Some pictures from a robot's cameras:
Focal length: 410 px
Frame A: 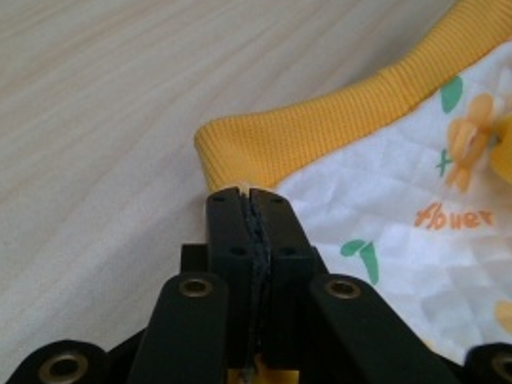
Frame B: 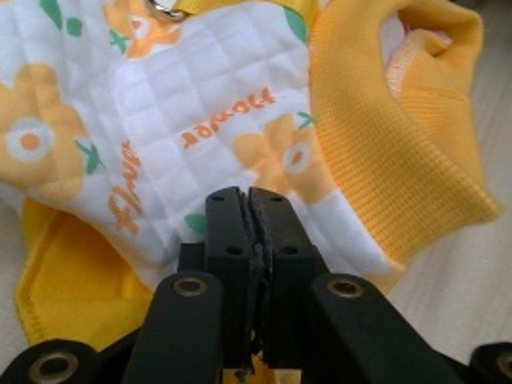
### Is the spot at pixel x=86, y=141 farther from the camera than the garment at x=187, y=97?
No

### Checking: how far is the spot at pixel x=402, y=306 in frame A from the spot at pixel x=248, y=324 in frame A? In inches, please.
1.8 inches

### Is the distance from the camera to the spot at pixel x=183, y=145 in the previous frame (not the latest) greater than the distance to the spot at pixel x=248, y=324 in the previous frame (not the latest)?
Yes

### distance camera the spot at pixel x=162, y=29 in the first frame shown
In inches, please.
6.9 inches

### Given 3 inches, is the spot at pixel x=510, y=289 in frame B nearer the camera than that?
No

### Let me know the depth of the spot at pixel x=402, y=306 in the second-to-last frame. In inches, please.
4.1 inches

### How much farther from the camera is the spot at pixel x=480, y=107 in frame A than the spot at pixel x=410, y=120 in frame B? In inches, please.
1.1 inches

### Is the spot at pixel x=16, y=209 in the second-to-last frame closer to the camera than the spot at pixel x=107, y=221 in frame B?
No

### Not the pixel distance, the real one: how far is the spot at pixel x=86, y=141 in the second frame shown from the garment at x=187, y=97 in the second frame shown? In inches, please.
1.4 inches

